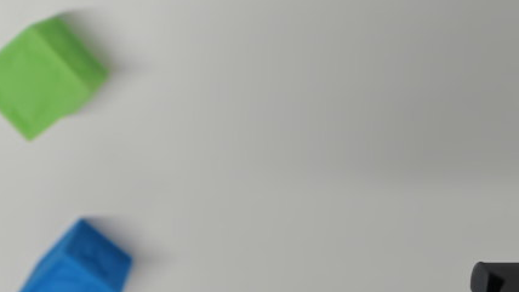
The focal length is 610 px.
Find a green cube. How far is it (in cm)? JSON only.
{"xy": [44, 74], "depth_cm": 38.5}
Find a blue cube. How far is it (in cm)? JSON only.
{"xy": [74, 286], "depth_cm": 42.3}
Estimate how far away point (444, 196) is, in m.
0.459
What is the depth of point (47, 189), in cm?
46.0
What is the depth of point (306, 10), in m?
0.422
